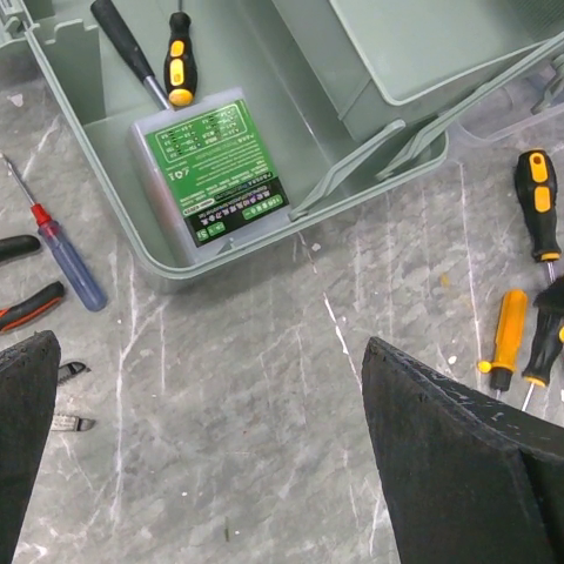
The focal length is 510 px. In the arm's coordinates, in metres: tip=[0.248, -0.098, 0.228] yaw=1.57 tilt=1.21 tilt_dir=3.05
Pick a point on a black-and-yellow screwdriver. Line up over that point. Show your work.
Black-and-yellow screwdriver: at (535, 179)
Where the gripper would land: (156, 403)
Offset right in the picture: about 0.317 m
Offset up in the picture: about 0.196 m
Picture right, in the arm's axes = (cos(yaw), sin(yaw)) = (cos(1.57), sin(1.57)) = (0.001, 1.000)
Picture up, in the arm's axes = (-sin(yaw), cos(yaw)) = (-1.000, 0.001)
Move = offset right * picture right + offset up * picture up = 0.317 * (0.001, 1.000) + 0.196 * (-1.000, 0.001) = (-0.196, 0.317) m
Target = tip + move = (0.248, -0.098) + (-0.196, 0.317) = (0.052, 0.219) m
Length of the move = sqrt((-0.196)^2 + 0.317^2) = 0.373 m
Lined up before moving (within 0.02 m)? 0.373 >= 0.02, so no
